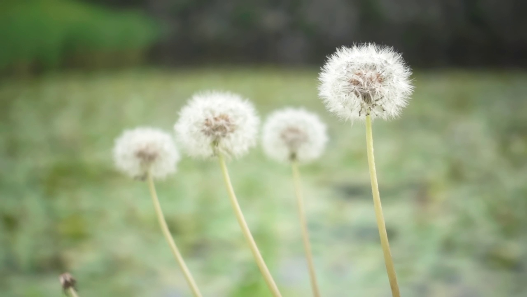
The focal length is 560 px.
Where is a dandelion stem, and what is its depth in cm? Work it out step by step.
Position in the image: (304, 228)
Edges: (293, 161), (315, 296)
Size in the image = √((315 - 293)² + (296 - 161)²) = 137 px
True size ≈ 8.2 cm
Distance = focal length × true size / size in the image = 560 × 8.2 / 137 = 33.5 cm
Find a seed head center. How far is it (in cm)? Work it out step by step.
Position in the image: (218, 126)
Edges: (201, 130), (234, 124)
Size in the image = √((234 - 201)² + (130 - 124)²) = 34 px
True size ≈ 1.7 cm
Distance = focal length × true size / size in the image = 560 × 1.7 / 34 = 28.0 cm
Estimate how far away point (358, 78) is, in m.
0.263
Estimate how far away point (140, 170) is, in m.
0.321
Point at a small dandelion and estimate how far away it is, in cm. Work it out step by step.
Position in the image: (297, 149)
Edges: (290, 108), (314, 295)
Size in the image = √((314 - 290)² + (295 - 108)²) = 189 px
True size ≈ 11.9 cm
Distance = focal length × true size / size in the image = 560 × 11.9 / 189 = 35.3 cm
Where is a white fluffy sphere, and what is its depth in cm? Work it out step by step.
Position in the image: (365, 82)
Edges: (320, 82), (410, 82)
Size in the image = 410 - 320 = 90 px
True size ≈ 4.3 cm
Distance = focal length × true size / size in the image = 560 × 4.3 / 90 = 26.8 cm
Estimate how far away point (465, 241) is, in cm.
47.9
